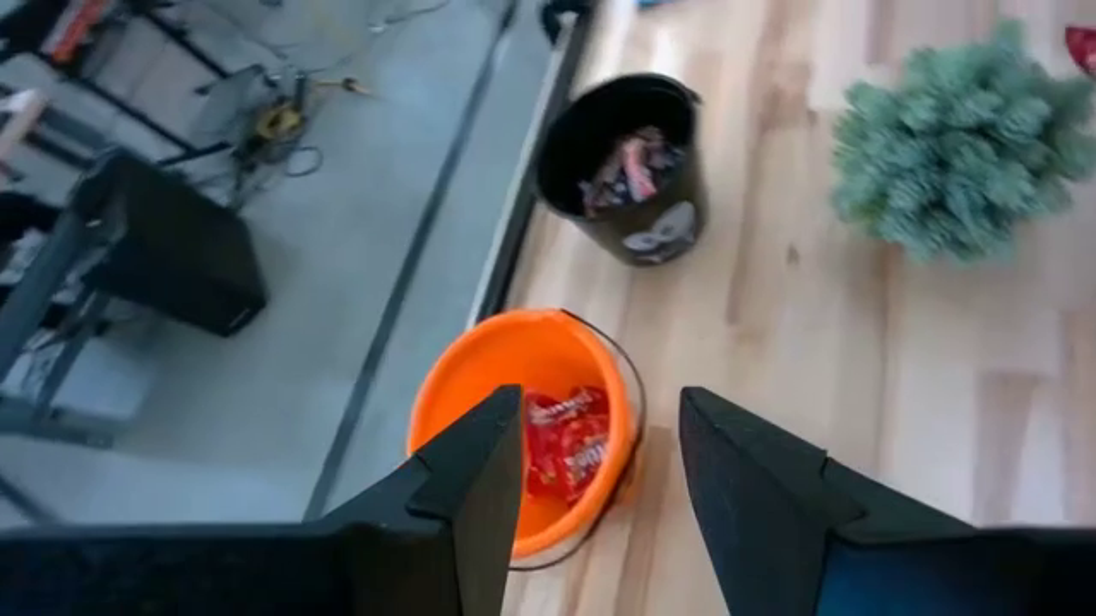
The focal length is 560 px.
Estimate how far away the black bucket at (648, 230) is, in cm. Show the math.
True span ~ 14.0 cm
Edge pixels: (539, 178), (699, 165)
Apparent span = sqrt((699 - 539)**2 + (178 - 165)**2) = 161 px
Distance = focal length * true span / apparent span = 560 * 14.0 / 161 = 48.7 cm
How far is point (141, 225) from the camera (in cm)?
192.2
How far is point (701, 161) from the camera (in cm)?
45.9
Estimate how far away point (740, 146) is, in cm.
53.5
